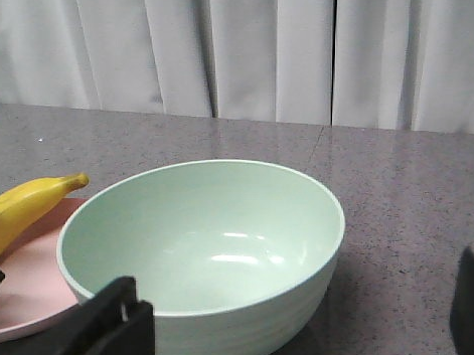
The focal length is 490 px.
Q1. If someone blew on the banana seen at x=16, y=212 from the side facing the middle of the photo, which way would it drift in the image, left or right?
A1. left

Q2. If the camera had to dodge the banana seen at x=16, y=212, which way should it dodge, right or left?
A2. right

